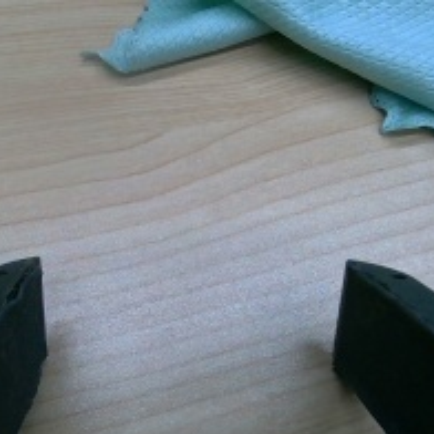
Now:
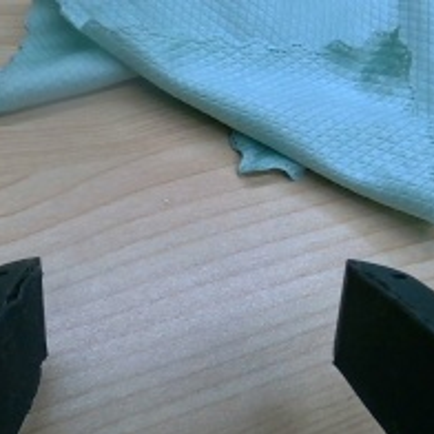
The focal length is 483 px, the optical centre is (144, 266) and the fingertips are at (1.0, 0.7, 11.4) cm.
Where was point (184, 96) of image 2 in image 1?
[324, 51]
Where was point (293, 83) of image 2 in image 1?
out of view
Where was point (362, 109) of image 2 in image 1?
out of view
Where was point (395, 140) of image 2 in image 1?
out of view
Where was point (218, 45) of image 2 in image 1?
out of view
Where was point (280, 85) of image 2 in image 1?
[432, 35]
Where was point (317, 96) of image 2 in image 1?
out of view
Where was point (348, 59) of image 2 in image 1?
out of view
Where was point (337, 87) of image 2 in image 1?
out of view
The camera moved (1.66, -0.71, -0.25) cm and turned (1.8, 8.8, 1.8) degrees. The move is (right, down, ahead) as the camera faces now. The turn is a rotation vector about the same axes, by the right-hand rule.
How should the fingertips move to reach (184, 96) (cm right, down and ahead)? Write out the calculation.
Match in image 1: (324, 51)
Lens distortion: small
Without the rotation = (324, 51) rotated by (-1.8, -8.8, -1.8) degrees = (236, 73)
Disparity in x = 236 - 184 = 52 px
Pixels from centre = 236 - 144 = 92 px
Depth = (focal length × move right - pixels from centre × move ahead) / disparity = (483 × 1.66 - 92 × (-0.25)) / 52 = (801.78 - (-23)) / 52 = 824.78 / 52 = 15.9 cm
Right of the camera = (x - centre x) × depth / focal length = (184 - 144) × 15.9 / 483 = 1.3 cm
Down from the camera = (y - centre y) × depth / focal length = (96 - 266) × 15.9 / 483 = -5.6 cm
Offset = (right, down, depth) - fingertips = (1.3, -5.6, 15.9) - (1.0, 0.7, 11.4) = (0.3, -6.3, 4.5) cm
Is that point where the fingertips would close? no
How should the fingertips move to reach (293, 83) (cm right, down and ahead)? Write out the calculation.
Match in image 1: out of view, so can't triangulate
Estimated depth ≈ 16.4 cm
Right of the camera = (x - centre x) × depth / focal length = (293 - 144) × 16.4 / 483 = 5.1 cm
Down from the camera = (y - centre y) × depth / focal length = (83 - 266) × 16.4 / 483 = -6.2 cm
Offset = (right, down, depth) - fingertips = (5.1, -6.2, 16.4) - (1.0, 0.7, 11.4) = (4.1, -6.9, 5.0) cm
Is that point where the fingertips would close? no
